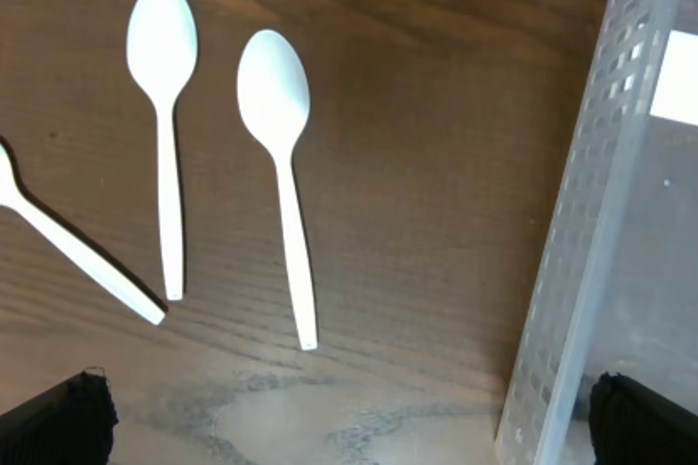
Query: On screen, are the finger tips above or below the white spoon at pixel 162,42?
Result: Below.
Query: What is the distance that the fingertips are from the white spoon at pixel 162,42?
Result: 0.245 meters.
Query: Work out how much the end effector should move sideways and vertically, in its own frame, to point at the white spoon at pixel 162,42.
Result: 0.095 meters to the left, then 0.026 meters up.
